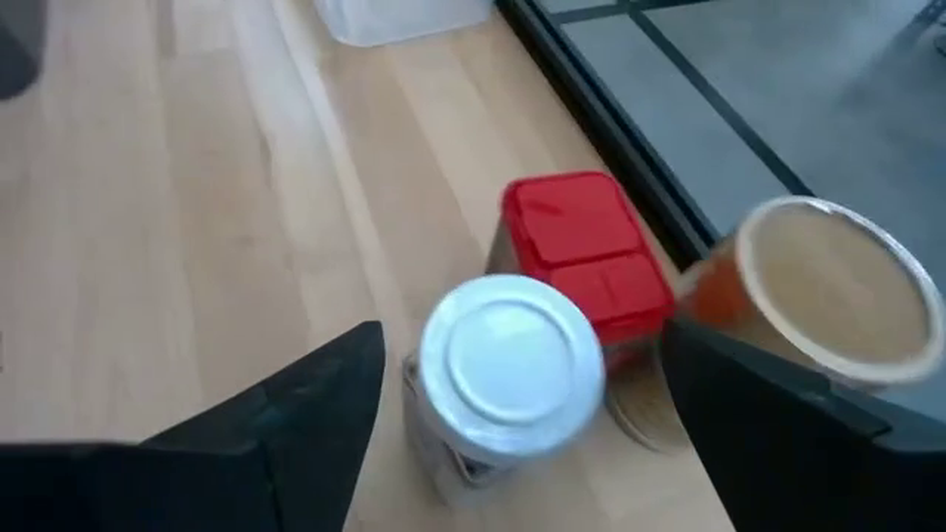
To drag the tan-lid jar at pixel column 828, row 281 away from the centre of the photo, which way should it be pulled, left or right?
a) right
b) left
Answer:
a
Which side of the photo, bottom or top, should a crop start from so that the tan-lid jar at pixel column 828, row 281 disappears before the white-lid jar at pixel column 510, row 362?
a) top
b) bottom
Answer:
a
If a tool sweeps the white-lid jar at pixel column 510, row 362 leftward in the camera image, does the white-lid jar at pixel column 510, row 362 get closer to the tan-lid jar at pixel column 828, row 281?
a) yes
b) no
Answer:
b
